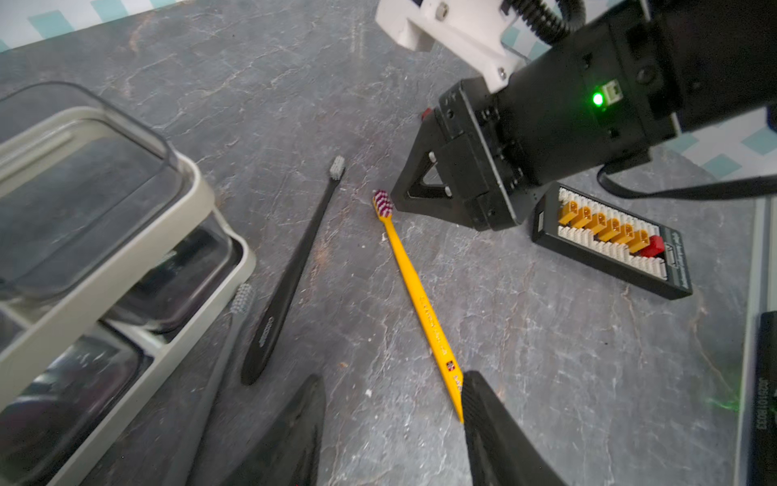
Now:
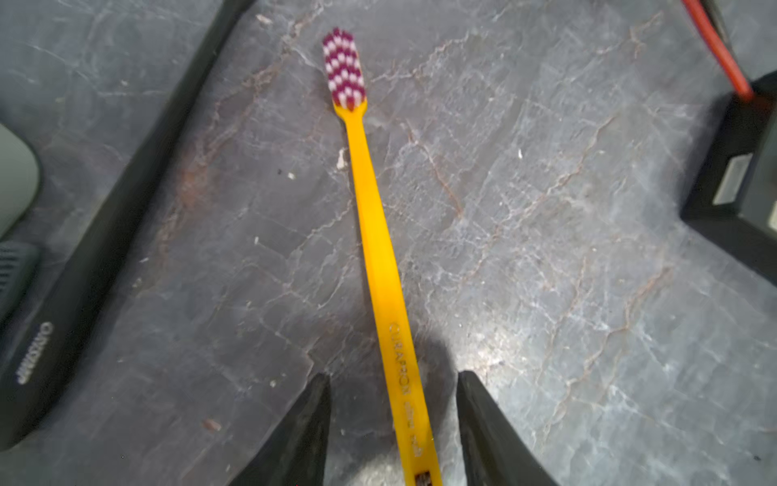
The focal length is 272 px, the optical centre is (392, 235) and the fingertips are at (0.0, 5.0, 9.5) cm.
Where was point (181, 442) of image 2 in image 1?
[329, 376]
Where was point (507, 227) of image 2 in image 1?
[460, 255]
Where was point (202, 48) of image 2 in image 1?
[321, 203]
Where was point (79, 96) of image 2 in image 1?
[270, 226]
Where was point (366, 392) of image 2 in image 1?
[414, 337]
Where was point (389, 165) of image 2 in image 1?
[404, 237]
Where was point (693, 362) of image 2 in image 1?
[560, 302]
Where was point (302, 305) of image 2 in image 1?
[377, 301]
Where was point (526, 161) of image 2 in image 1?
[461, 228]
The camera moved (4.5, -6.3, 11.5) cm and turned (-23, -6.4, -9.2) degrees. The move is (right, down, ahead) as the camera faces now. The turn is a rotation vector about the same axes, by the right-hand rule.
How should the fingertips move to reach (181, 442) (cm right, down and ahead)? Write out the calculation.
In image 1: (329, 376)
Lens distortion: small
Corrected for the turn = (329, 376) rotated by (23, 6.4, 9.2) degrees = (355, 247)
Parallax in y = 247 - 442 = -195 px
Pixels from centre = 247 - 235 = 12 px
Depth = (focal length × move down - pixels from centre × move ahead) / parallax = (272 × (-6.3) - 12 × 11.5) / (-195) = (-1713.6 - 138) / (-195) = -1851.6 / (-195) = 9.5 cm
Right of the camera ≈ -7.4 cm
Down from the camera ≈ 6.8 cm
Offset = (right, down, depth) - fingertips = (-7.4, 6.8, 9.5) - (0.0, 5.0, 9.5) = (-7.4, 1.8, 0.0) cm
Would the fingertips close on that exact spot? no
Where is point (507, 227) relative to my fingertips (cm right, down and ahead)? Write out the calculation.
In image 1: (460, 255)
Lens distortion: small
Corrected for the turn = (460, 255) rotated by (23, 6.4, 9.2) degrees = (502, 156)
Parallax in y = 156 - 227 = -71 px
Pixels from centre = 156 - 235 = -79 px
Depth = (focal length × move down - pixels from centre × move ahead) / parallax = (272 × (-6.3) - (-79) × 11.5) / (-71) = (-1713.6 - (-908.5)) / (-71) = -805.1 / (-71) = 11.3 cm
Right of the camera = (x - centre x) × depth / focal length = (507 - 392) × 11.3 / 272 = 4.8 cm
Down from the camera = (y - centre y) × depth / focal length = (227 - 235) × 11.3 / 272 = -0.3 cm
Offset = (right, down, depth) - fingertips = (4.8, -0.3, 11.3) - (0.0, 5.0, 9.5) = (4.8, -5.3, 1.8) cm
Would the fingertips close on that exact spot? no
